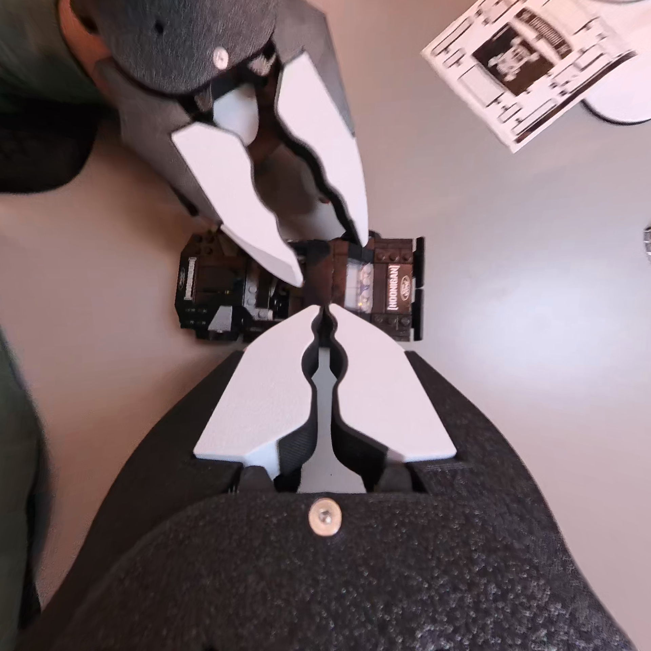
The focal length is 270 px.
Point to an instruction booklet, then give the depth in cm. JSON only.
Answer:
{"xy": [528, 70], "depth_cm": 19.5}

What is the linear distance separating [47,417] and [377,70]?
373 mm

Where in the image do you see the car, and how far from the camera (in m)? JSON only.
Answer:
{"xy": [383, 289], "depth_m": 0.168}

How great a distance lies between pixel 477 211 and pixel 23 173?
35.9cm

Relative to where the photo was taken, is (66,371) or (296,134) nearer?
(296,134)

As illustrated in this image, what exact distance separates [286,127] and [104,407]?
231 mm

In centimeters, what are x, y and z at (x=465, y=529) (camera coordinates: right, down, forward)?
(2.4, 3.6, 4.8)

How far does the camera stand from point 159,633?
0.038 m

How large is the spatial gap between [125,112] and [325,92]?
3.45 inches

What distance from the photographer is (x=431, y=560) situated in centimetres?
4.4

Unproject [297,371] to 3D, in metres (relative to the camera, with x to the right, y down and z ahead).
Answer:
(-0.009, 0.015, 0.087)

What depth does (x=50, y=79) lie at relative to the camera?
0.173 metres

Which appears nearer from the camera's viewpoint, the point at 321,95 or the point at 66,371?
the point at 321,95

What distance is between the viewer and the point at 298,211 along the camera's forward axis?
0.681ft

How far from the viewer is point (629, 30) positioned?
190 millimetres

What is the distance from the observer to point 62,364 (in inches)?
8.52

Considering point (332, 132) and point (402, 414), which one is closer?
point (402, 414)

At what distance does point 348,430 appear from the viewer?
6.9 centimetres

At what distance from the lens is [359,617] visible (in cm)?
3.9
